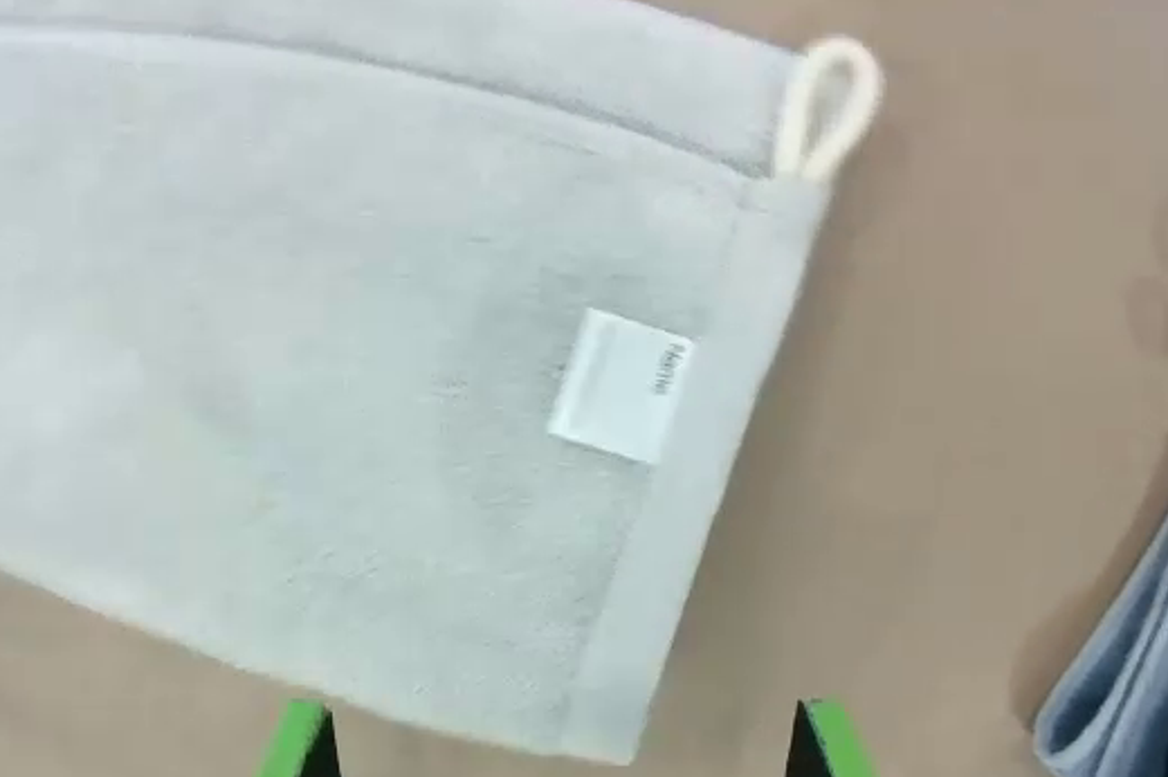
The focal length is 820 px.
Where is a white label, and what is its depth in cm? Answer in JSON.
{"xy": [616, 385], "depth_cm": 19.4}
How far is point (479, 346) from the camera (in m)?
0.193
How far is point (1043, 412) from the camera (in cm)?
18.8
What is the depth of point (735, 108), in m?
0.169
